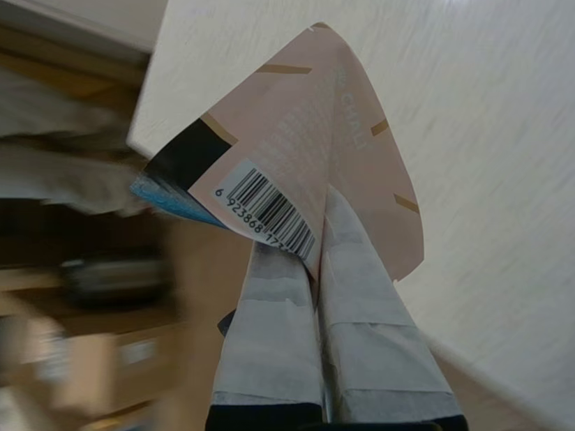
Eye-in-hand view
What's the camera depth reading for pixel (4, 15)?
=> Approximately 1.2 m.
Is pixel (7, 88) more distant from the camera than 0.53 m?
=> Yes.
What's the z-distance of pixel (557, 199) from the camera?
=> Approximately 0.2 m.
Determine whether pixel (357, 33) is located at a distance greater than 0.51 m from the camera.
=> No.
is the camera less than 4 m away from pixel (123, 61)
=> Yes.
